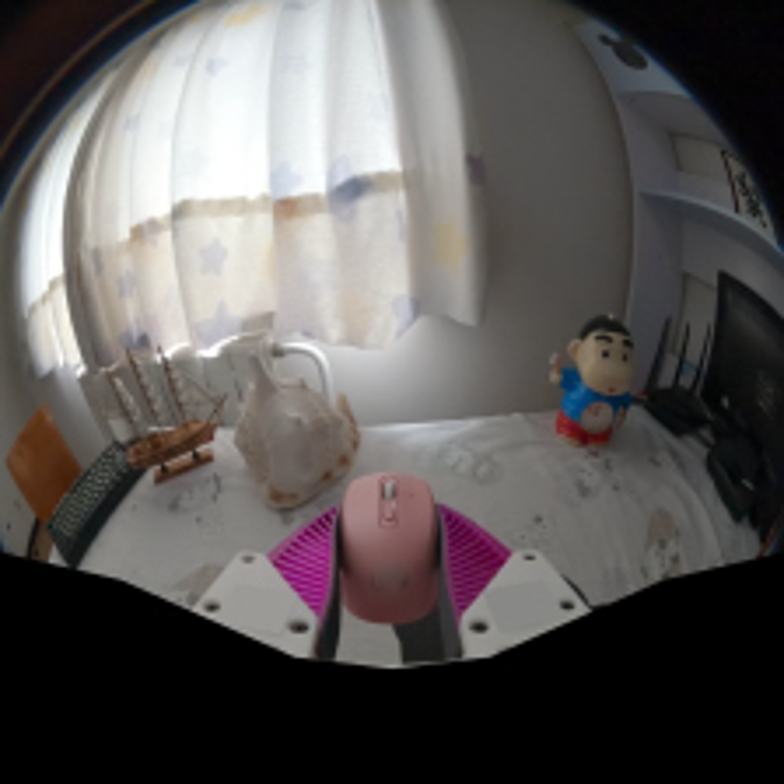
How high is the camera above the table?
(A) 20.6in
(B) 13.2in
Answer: B
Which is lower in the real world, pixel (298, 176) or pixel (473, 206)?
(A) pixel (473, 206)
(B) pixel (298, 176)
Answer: A
